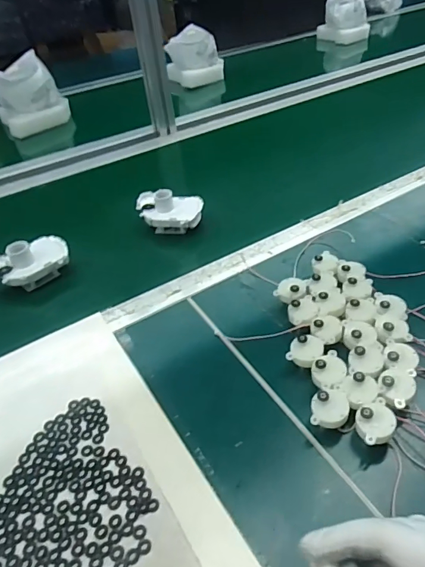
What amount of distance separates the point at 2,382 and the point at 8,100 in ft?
2.536

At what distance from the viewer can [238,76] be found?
54.25 inches

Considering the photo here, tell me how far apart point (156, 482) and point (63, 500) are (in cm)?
7.7

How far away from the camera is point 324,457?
37.0cm

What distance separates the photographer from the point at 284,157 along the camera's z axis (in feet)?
3.002

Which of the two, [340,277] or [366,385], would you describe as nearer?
[366,385]

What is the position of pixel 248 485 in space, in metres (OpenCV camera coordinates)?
(0.030, 0.168, 0.364)

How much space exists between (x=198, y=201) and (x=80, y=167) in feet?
1.221

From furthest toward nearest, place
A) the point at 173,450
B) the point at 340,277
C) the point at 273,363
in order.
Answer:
the point at 340,277
the point at 273,363
the point at 173,450

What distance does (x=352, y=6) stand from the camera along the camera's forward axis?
4.289ft

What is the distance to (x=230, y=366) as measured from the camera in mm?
452

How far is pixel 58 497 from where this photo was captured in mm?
367

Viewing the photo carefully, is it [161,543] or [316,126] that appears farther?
[316,126]

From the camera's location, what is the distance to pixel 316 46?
4.759ft

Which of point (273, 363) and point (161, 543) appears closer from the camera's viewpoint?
point (161, 543)

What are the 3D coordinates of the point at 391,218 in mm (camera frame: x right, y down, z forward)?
(260, -94, 612)

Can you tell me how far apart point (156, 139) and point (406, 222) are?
1.856 feet

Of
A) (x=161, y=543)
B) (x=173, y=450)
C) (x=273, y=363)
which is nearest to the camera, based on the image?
(x=161, y=543)

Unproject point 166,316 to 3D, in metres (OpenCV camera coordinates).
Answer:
(-0.053, 0.039, 0.515)

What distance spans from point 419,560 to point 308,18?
1606 millimetres

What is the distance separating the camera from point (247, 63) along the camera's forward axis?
1386 millimetres

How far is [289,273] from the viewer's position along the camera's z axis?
1.802 feet

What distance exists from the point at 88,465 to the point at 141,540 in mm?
82
